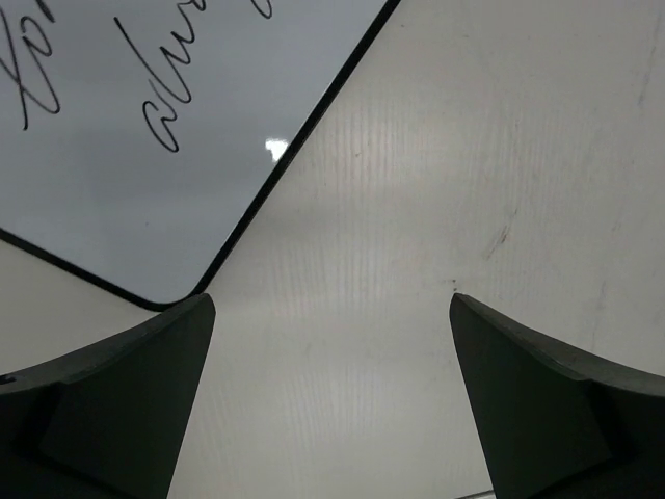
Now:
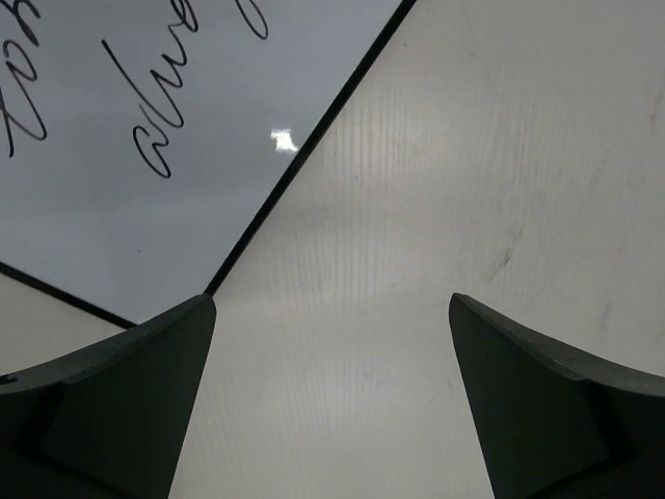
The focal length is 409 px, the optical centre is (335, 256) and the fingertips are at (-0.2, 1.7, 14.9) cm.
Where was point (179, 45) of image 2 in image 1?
[187, 23]
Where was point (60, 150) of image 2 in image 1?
[70, 130]
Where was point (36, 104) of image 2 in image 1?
[51, 78]
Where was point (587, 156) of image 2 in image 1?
[579, 136]
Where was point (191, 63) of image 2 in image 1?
[199, 42]
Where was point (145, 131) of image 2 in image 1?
[154, 106]
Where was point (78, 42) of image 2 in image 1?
[91, 17]
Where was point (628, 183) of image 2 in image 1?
[619, 163]
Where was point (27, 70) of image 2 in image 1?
[43, 45]
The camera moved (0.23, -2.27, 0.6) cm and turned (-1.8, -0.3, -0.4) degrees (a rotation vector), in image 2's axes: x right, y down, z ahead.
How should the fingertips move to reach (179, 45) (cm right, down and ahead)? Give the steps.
Same point in image 1: (187, 23)
Lens distortion: small
Without the rotation = (187, 23) rotated by (1.8, 0.3, 0.4) degrees = (188, 5)
Shift in y = 5 - 45 = -40 px
Pixels from centre = 5 - 256 = -251 px
Depth = (focal length × move down - pixels from centre × move ahead) / shift = (409 × (-2.27) - (-251) × 0.6) / (-40) = (-928.43 - (-150.6)) / (-40) = -777.83 / (-40) = 19.4 cm
Right of the camera = (x - centre x) × depth / focal length = (179 - 335) × 19.4 / 409 = -7.4 cm
Down from the camera = (y - centre y) × depth / focal length = (45 - 256) × 19.4 / 409 = -10.0 cm
Offset = (right, down, depth) - fingertips = (-7.4, -10.0, 19.4) - (-0.2, 1.7, 14.9) = (-7.2, -11.7, 4.5) cm
Is that point where the fingertips would close? no
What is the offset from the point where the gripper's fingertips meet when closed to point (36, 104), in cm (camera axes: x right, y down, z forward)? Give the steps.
Same point in image 1: (51, 78)
Lens distortion: small
Without the rotation = (51, 78) rotated by (1.8, 0.3, 0.4) degrees = (51, 61)
Shift in y = 61 - 104 = -43 px
Pixels from centre = 61 - 256 = -195 px
Depth = (focal length × move down - pixels from centre × move ahead) / shift = (409 × (-2.27) - (-195) × 0.6) / (-43) = (-928.43 - (-117)) / (-43) = -811.43 / (-43) = 18.9 cm
Right of the camera ≈ -14.0 cm
Down from the camera ≈ -7.1 cm
Offset = (right, down, depth) - fingertips = (-14.0, -7.1, 18.9) - (-0.2, 1.7, 14.9) = (-13.8, -8.8, 4.0) cm
Is that point where the fingertips would close? no
